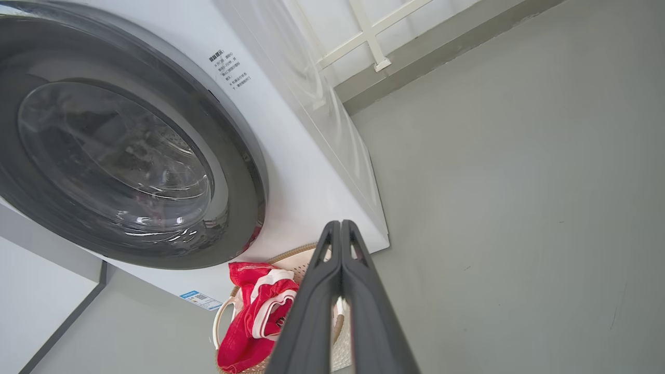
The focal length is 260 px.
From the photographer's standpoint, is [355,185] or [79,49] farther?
[355,185]

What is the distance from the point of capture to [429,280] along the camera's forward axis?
545 millimetres

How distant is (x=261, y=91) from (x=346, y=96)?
3.256 ft

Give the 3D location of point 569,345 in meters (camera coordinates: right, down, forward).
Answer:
(0.363, 0.209, 0.365)

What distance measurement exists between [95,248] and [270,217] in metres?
0.389

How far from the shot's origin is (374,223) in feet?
1.881

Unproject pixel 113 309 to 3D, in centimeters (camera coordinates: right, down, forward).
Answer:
(-117.1, 55.2, 134.2)

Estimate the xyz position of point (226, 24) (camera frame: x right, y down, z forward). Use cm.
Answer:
(-12.8, -22.6, 30.8)

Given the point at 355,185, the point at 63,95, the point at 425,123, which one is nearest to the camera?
the point at 63,95

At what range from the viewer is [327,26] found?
3.889 ft

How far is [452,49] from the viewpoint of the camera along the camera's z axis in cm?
106.6

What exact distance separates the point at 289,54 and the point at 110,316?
5.277 ft

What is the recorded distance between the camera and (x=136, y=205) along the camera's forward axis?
0.547 m

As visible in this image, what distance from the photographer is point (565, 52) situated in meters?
0.757

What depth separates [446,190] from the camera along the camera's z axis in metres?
0.675

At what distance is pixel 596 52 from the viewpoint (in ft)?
2.254

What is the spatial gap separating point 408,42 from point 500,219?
3.757ft

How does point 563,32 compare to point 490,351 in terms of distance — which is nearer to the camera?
point 490,351

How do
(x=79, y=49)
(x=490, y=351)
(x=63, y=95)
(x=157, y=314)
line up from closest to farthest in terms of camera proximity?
(x=79, y=49), (x=63, y=95), (x=490, y=351), (x=157, y=314)

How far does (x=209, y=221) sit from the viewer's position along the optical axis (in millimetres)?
501

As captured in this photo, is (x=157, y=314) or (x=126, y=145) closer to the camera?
(x=126, y=145)

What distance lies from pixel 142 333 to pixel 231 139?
1.131 meters

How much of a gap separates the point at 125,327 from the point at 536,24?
2164mm
